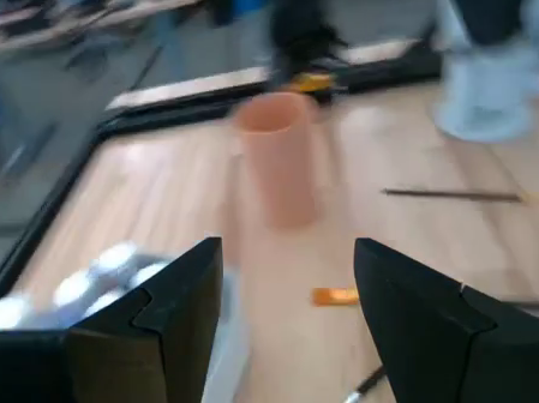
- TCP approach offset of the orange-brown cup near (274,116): 29.9 cm
